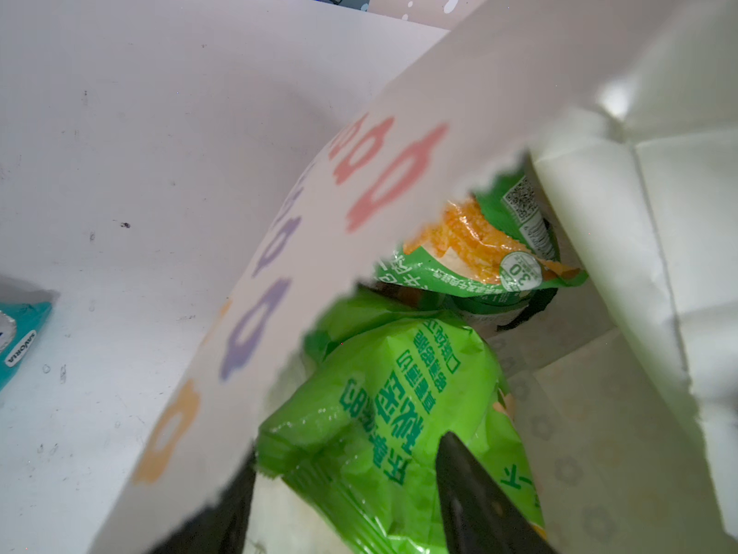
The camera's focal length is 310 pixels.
the bright green foil packet at pixel x=382, y=407 camera range	0.126 metres
direct distance point x=651, y=201–the bright green foil packet at pixel x=382, y=407	0.102 metres
measured depth of point x=651, y=201	0.080 metres
front-most of point x=122, y=332, point x=253, y=171	point x=122, y=332
depth at point x=14, y=435	0.190 metres
depth at point x=378, y=421	0.124 metres
camera range gap point x=111, y=496 over point x=320, y=413	0.101 metres
